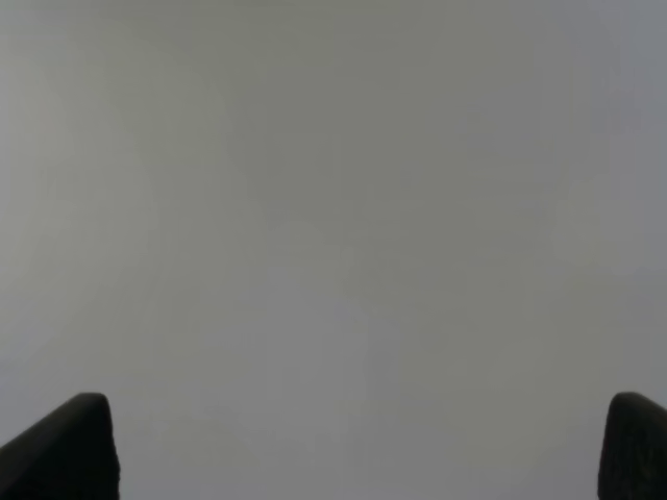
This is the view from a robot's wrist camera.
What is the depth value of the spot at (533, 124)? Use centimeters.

35.9 cm

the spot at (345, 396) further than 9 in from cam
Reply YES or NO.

YES

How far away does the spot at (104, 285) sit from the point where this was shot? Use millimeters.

315 mm

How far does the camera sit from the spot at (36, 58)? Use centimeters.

31.2 cm

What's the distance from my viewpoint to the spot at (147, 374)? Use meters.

0.321 m

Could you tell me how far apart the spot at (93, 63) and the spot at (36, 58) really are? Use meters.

0.026 m

